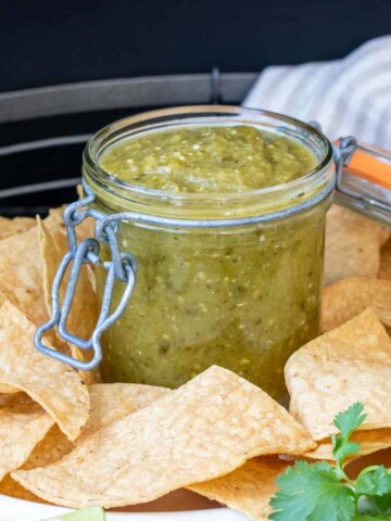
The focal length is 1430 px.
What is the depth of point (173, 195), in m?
0.489
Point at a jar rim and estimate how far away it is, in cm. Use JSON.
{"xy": [189, 121], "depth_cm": 56.7}
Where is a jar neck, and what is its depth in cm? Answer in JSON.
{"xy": [209, 202], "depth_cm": 48.8}
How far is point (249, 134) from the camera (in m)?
0.529
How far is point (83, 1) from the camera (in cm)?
73.2
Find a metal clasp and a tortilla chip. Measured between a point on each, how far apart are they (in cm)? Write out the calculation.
Metal clasp: at (77, 261), depth ≈ 48.4 cm
Tortilla chip: at (171, 444), depth ≈ 47.4 cm
Offset in the image plane ≈ 6.9 cm
Depth offset = 48.4 − 47.4 = 1.0 cm
Straight-line distance = √(offset in the image plane² + depth offset²) = √(6.9² + 1.0²) = 7.0 cm
